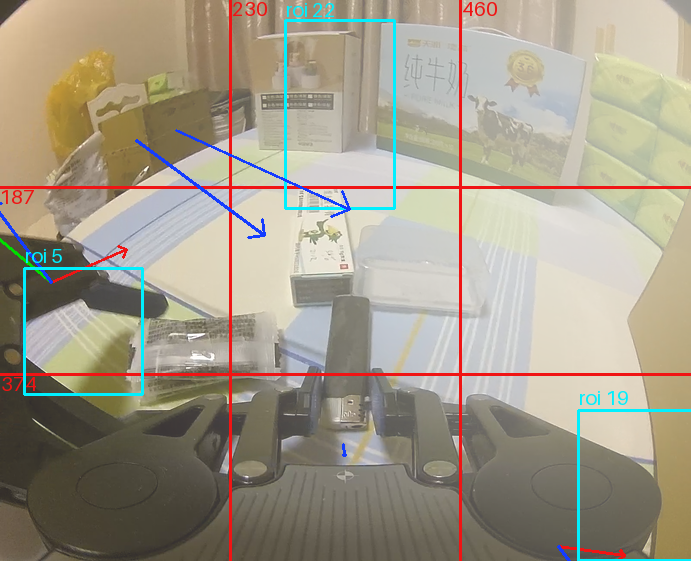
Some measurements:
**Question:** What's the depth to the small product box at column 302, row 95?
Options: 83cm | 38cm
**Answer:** 38cm

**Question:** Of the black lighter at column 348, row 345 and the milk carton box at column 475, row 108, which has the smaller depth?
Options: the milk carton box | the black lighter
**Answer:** the black lighter

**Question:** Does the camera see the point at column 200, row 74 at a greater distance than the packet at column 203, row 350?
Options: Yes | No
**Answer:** Yes

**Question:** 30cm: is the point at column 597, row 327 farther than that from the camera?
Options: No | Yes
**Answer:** No

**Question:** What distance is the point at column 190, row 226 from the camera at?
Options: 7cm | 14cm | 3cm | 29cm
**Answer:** 29cm

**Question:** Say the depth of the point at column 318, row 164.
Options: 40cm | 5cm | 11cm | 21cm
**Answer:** 40cm

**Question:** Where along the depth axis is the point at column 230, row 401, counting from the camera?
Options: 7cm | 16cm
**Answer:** 16cm

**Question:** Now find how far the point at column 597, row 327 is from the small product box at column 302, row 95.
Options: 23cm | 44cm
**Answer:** 44cm

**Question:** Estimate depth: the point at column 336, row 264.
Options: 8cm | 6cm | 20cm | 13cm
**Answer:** 20cm

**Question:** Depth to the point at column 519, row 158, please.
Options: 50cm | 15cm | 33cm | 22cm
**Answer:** 33cm

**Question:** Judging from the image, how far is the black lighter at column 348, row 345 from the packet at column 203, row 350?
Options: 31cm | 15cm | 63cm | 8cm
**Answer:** 8cm

